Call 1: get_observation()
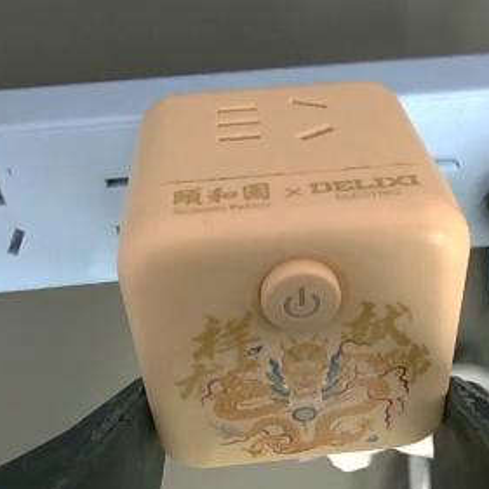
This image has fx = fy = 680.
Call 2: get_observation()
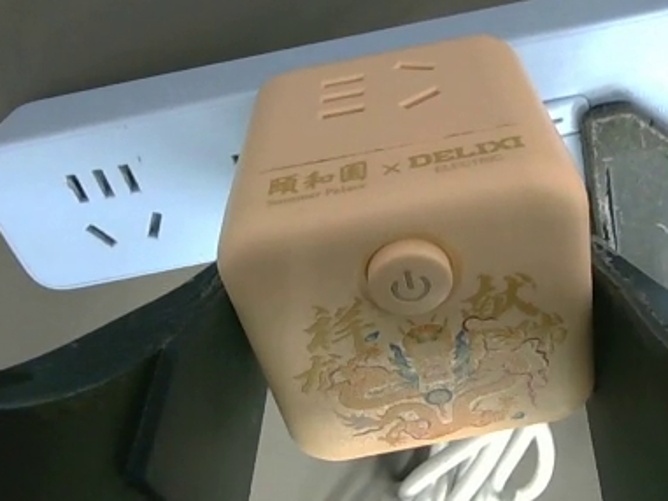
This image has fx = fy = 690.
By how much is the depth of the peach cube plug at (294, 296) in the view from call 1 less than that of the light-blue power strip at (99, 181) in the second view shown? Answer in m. 0.050 m.
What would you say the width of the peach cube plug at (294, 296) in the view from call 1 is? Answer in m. Around 0.057 m.
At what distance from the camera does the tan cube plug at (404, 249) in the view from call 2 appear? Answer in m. Around 0.098 m.
